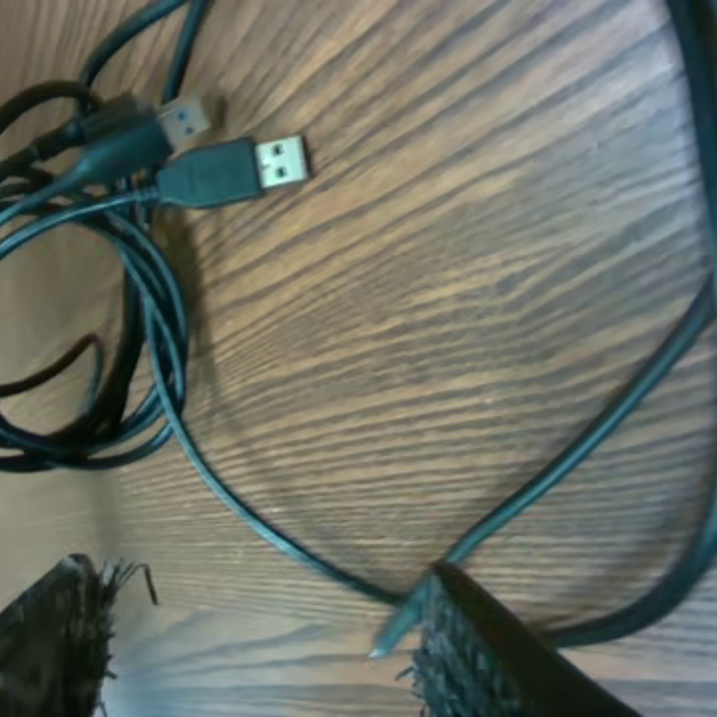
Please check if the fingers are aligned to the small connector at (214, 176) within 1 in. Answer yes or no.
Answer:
no
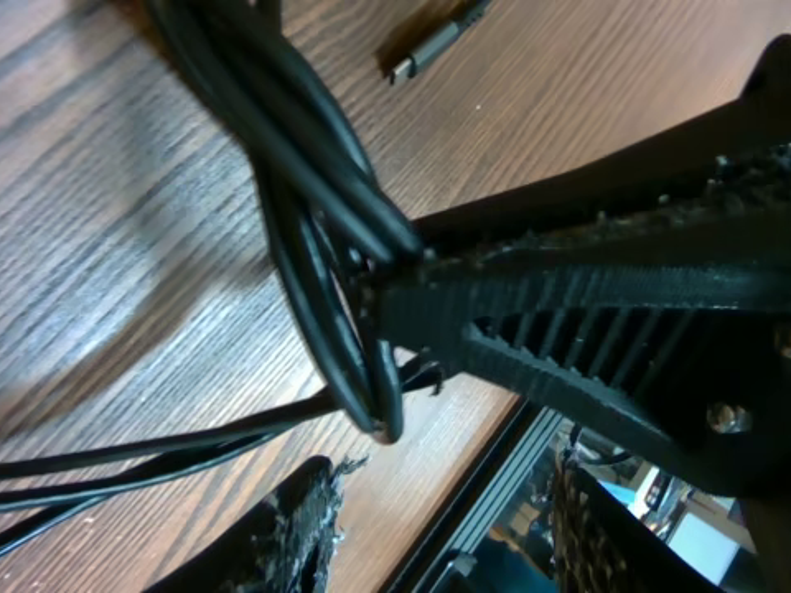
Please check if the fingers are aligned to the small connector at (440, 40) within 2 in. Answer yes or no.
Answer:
no
